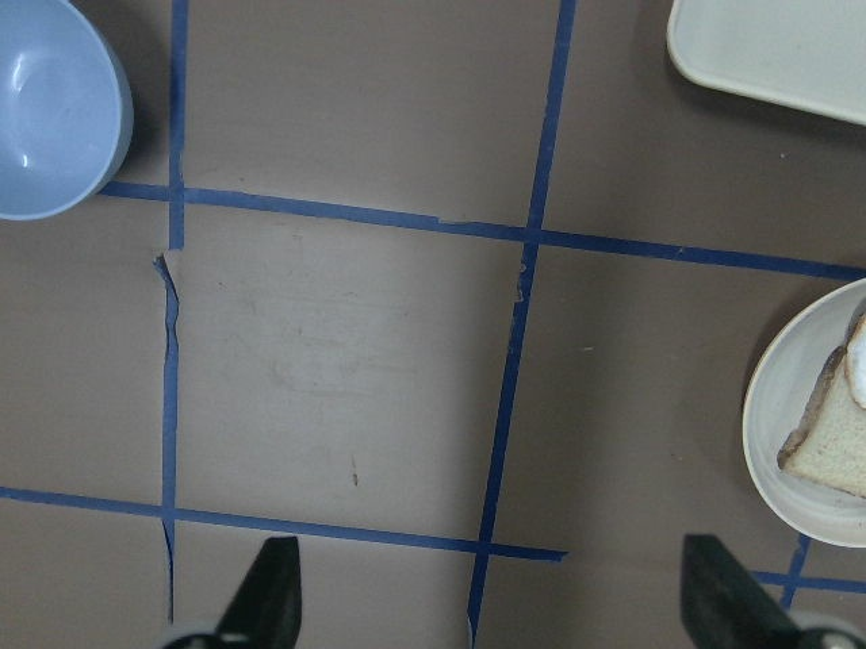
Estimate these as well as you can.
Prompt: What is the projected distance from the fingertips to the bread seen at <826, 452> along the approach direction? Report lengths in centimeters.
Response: 27.4 centimeters

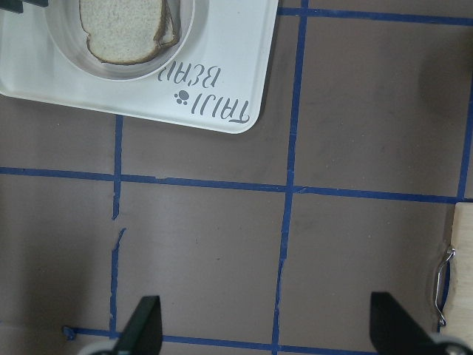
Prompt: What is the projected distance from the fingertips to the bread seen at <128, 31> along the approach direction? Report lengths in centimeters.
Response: 31.2 centimeters

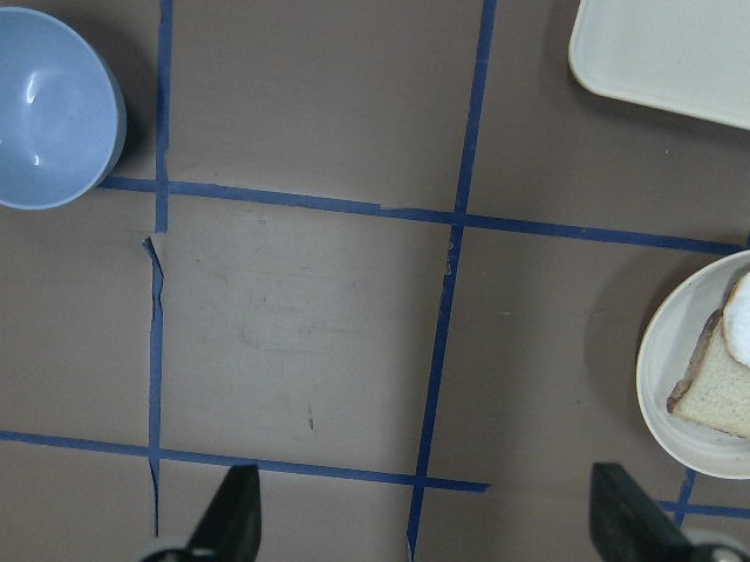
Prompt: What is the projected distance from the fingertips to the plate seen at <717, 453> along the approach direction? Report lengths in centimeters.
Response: 29.9 centimeters

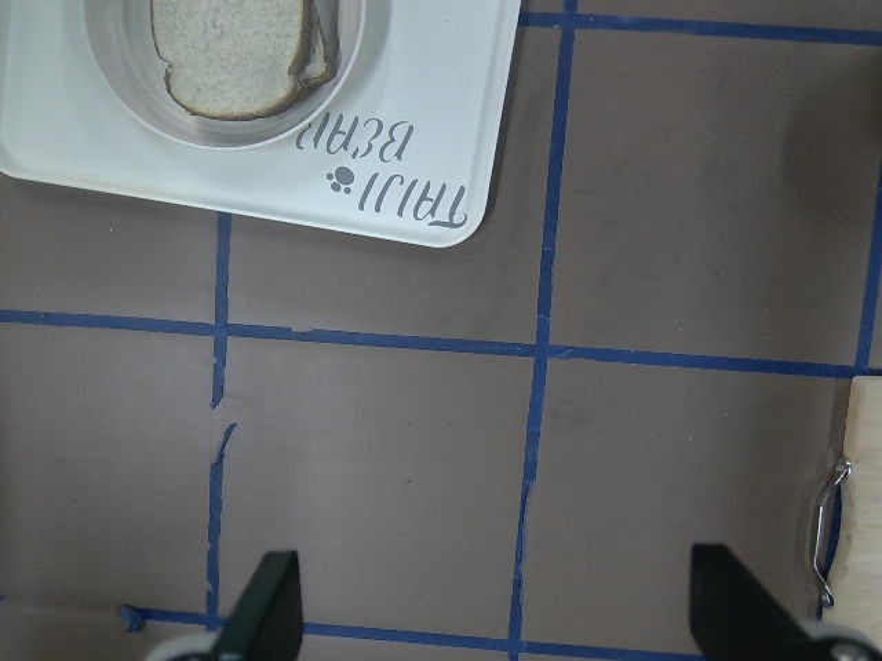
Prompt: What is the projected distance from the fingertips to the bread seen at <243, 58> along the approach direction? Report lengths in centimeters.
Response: 31.3 centimeters

